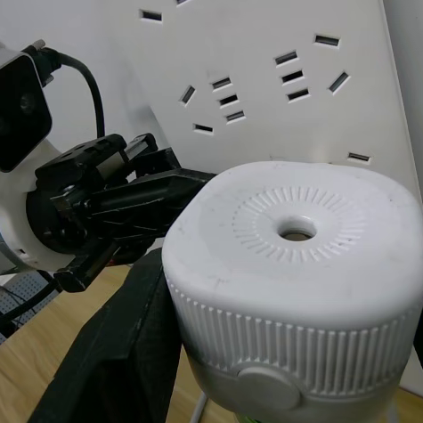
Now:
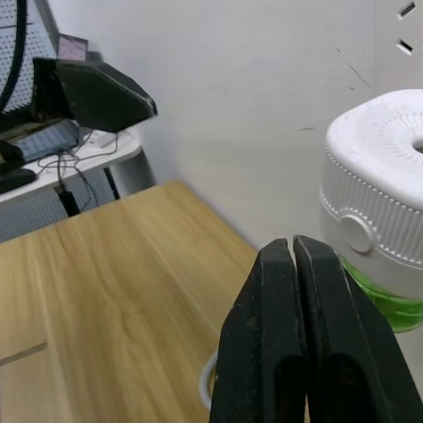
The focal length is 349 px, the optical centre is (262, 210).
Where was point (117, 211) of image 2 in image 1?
[53, 315]
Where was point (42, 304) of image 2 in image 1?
out of view
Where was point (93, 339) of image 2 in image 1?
out of view
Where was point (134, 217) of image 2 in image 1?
[73, 314]
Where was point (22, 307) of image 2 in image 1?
out of view
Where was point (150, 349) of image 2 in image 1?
out of view
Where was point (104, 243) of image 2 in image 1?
[50, 354]
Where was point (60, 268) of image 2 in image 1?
[8, 402]
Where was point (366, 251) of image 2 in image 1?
moved
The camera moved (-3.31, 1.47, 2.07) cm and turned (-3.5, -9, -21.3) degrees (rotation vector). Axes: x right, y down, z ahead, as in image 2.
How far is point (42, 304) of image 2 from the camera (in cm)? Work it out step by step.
Match in image 1: out of view, so can't triangulate
Estimated depth ≈ 43.3 cm
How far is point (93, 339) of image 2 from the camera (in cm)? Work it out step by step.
Match in image 1: out of view, so can't triangulate
Estimated depth ≈ 38.0 cm
